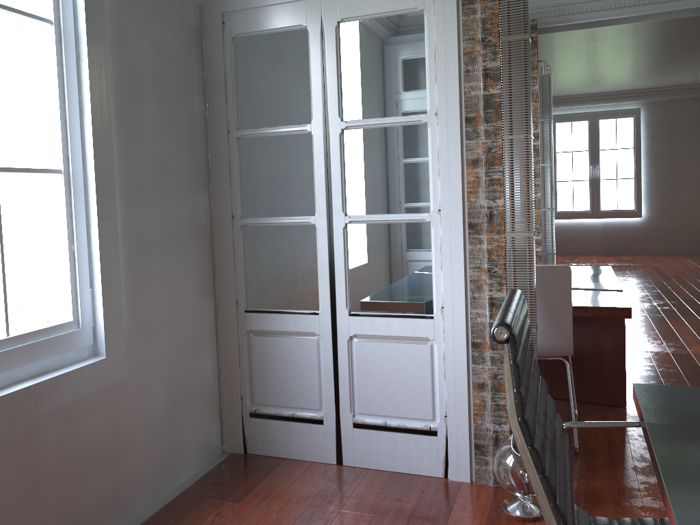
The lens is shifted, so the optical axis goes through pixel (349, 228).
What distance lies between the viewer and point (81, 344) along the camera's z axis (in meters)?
2.31

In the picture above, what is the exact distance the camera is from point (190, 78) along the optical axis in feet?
9.48

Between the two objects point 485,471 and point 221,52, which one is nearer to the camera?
point 485,471

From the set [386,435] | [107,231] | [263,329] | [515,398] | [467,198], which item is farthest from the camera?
[263,329]

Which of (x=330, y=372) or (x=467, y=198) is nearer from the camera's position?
(x=467, y=198)

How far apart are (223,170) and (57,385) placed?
126 cm

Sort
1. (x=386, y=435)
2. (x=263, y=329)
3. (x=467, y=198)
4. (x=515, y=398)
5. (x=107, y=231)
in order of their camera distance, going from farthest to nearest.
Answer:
(x=263, y=329) > (x=386, y=435) > (x=467, y=198) > (x=107, y=231) > (x=515, y=398)

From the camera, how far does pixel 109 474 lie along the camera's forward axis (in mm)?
2344

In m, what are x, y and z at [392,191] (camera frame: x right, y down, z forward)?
(0.19, -0.17, 2.71)

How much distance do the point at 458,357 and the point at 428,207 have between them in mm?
665

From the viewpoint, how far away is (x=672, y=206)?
10932 millimetres

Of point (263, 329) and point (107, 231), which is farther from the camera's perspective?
point (263, 329)

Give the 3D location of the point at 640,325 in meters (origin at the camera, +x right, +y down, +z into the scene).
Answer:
(2.64, 0.88, 5.49)

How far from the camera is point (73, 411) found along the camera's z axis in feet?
7.15

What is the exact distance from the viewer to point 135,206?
251 centimetres

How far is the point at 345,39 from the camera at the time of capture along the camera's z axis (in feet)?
9.00

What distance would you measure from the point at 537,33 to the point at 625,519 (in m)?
5.27

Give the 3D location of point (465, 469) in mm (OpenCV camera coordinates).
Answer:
(504, 1057, 2651)

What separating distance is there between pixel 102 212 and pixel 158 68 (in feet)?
2.43

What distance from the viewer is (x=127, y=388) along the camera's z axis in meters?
2.45

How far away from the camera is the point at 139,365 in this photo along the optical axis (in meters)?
2.51

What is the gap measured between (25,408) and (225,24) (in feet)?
6.22

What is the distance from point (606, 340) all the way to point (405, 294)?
150cm
